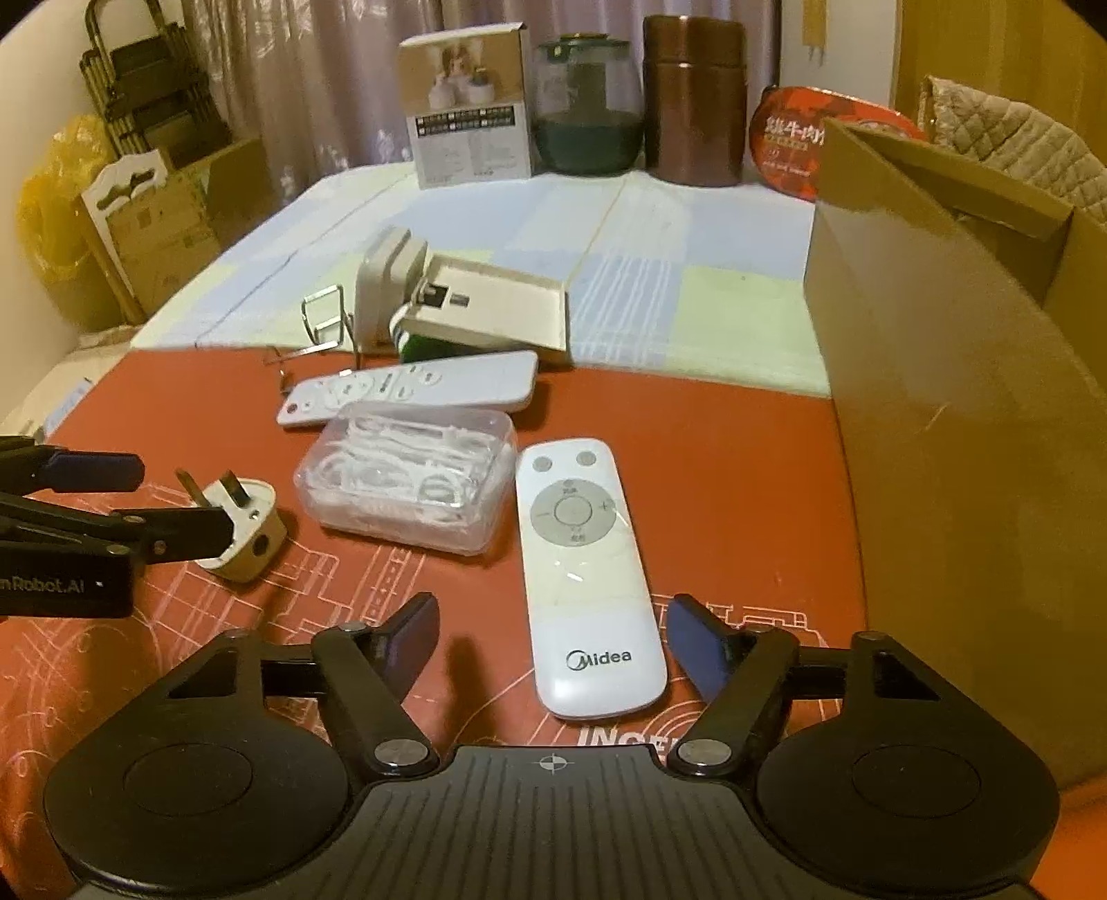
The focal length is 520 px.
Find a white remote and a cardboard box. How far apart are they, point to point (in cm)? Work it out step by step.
White remote: at (589, 607), depth ≈ 16.6 cm
Cardboard box: at (959, 289), depth ≈ 10.2 cm
Offset in the image plane ≈ 13.5 cm
Depth offset = 16.6 − 10.2 = 6.4 cm
Straight-line distance = √(offset in the image plane² + depth offset²) = √(13.5² + 6.4²) = 14.9 cm
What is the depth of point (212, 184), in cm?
80.7
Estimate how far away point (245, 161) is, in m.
0.879
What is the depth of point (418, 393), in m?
0.244
